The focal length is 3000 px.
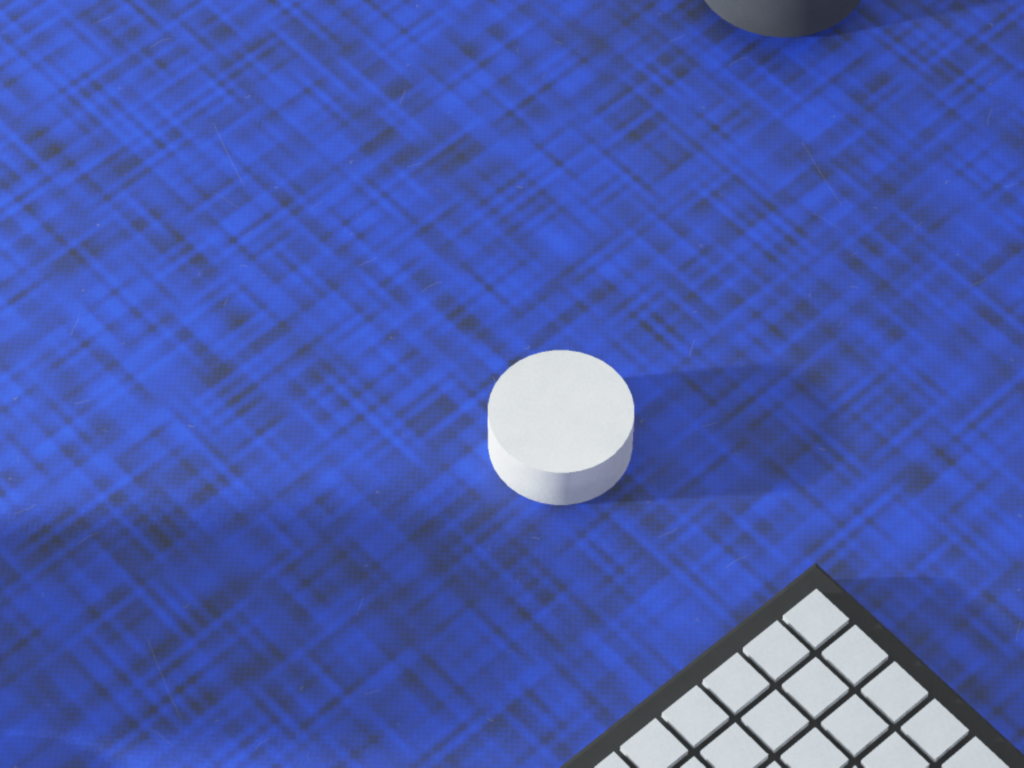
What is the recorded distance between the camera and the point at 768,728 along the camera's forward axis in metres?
1.01

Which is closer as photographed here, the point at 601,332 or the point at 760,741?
the point at 760,741

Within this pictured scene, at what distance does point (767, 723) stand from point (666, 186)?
243 mm

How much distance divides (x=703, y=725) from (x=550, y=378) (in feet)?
0.48

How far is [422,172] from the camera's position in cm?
116.2

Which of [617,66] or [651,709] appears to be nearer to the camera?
[651,709]

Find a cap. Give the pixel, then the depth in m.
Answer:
(560, 427), 1.070 m

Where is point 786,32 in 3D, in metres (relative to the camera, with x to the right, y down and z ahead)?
(0.109, -0.140, 1.192)

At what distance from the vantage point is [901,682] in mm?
1018

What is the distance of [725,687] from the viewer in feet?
3.34

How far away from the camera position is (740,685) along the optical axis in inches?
40.07

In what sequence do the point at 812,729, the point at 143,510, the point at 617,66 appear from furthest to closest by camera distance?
the point at 617,66
the point at 143,510
the point at 812,729

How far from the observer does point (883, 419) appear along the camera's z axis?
1.10m

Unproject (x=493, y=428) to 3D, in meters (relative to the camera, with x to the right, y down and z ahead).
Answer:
(-0.007, 0.016, 1.070)

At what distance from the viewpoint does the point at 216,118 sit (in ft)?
3.86

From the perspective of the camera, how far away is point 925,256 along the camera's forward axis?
1139mm

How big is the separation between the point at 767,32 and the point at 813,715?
310 mm

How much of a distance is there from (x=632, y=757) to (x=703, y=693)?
34mm
